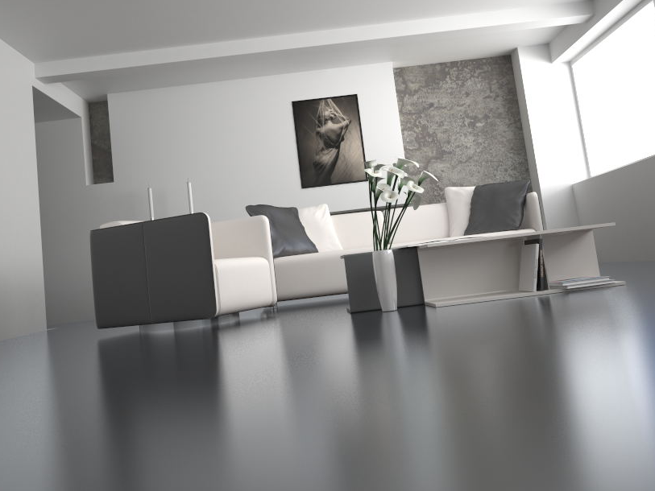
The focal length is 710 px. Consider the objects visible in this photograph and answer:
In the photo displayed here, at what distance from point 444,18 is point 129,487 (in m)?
6.34

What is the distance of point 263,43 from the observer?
658 centimetres

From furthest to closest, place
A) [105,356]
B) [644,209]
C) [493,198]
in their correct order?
[644,209] > [493,198] > [105,356]

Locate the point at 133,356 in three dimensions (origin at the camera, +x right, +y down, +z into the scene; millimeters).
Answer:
(-757, 428, 2810)

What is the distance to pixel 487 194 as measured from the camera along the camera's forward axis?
232 inches

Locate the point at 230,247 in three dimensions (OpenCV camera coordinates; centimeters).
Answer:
(-66, 1, 484)

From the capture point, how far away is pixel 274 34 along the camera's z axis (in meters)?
6.53

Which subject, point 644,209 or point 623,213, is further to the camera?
point 623,213

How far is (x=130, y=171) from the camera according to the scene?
25.8ft

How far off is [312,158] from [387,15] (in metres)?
2.01

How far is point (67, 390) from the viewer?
6.50 ft

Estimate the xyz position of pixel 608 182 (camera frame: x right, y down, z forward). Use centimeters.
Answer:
(274, -62, 693)

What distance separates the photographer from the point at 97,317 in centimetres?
441

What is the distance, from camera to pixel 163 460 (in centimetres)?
106

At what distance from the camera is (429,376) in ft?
5.01

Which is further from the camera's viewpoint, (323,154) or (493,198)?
(323,154)

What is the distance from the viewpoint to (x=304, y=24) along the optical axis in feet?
20.9

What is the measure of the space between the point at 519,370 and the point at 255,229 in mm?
3414

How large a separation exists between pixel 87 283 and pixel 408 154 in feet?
12.7

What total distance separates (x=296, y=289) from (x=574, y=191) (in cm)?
397

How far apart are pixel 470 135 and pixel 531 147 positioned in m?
0.69

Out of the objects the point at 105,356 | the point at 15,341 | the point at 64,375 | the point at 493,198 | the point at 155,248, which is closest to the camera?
the point at 64,375

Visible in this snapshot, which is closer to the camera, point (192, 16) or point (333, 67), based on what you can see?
point (192, 16)
